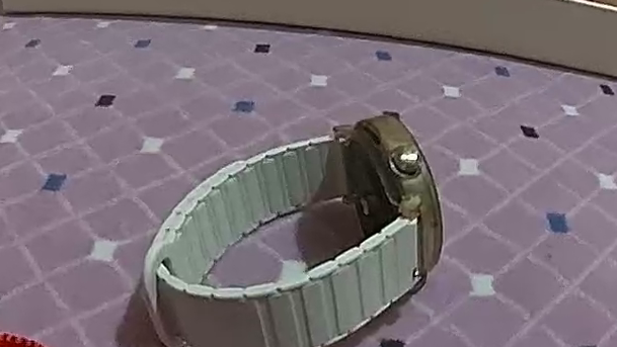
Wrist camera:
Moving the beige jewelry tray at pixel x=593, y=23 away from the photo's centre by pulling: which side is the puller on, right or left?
right

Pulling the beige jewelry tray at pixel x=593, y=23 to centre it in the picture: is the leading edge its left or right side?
left

